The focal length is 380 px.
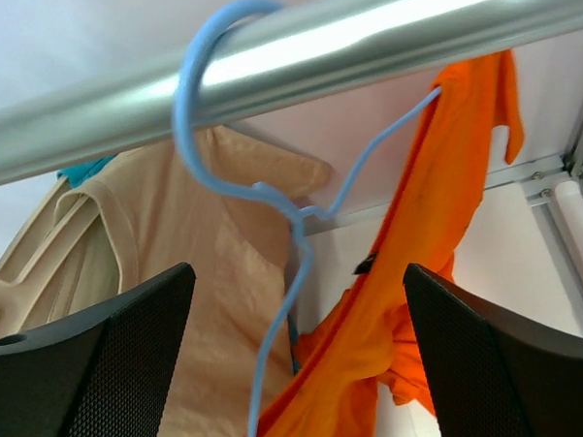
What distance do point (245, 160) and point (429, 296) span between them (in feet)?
1.007

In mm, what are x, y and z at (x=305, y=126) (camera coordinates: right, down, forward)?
(16, -104, 432)

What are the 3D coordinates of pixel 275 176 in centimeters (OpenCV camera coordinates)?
(-1.8, -4.9, 44.5)

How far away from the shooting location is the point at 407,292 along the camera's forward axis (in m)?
0.145

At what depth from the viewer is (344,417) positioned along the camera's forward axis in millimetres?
345

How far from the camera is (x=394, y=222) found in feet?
0.741

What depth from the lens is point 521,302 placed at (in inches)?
18.44

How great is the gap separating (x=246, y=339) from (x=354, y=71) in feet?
1.169

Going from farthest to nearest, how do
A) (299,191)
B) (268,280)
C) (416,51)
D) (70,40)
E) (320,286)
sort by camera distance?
(320,286)
(299,191)
(268,280)
(70,40)
(416,51)

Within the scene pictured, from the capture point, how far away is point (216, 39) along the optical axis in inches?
3.31

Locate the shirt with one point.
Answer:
[376,324]

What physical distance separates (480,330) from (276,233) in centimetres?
37.6

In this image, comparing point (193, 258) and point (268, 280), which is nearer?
point (193, 258)

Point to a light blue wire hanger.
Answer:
(302, 281)

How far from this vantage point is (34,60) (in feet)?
1.080

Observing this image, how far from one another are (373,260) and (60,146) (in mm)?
171

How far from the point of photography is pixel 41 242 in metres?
0.239

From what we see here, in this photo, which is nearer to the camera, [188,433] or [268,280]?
[188,433]

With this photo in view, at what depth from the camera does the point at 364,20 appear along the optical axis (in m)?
0.073
